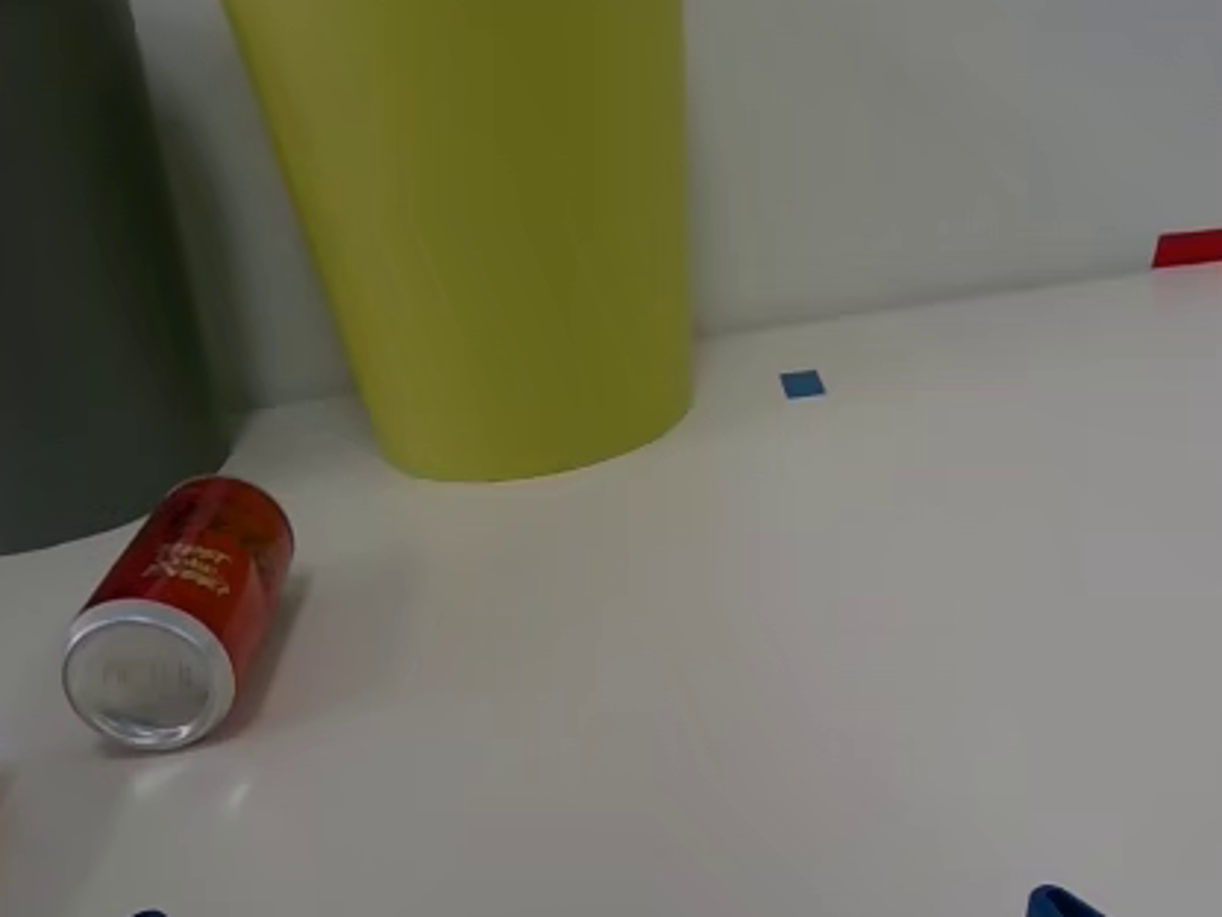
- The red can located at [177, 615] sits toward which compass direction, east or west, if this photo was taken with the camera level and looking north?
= west
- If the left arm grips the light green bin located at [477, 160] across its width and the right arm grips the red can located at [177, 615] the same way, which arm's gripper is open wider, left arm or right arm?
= left arm
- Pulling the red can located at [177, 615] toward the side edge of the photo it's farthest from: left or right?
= right
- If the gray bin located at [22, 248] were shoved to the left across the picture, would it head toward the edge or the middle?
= the edge
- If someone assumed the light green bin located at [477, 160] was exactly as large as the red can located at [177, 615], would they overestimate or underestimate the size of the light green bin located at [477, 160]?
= underestimate
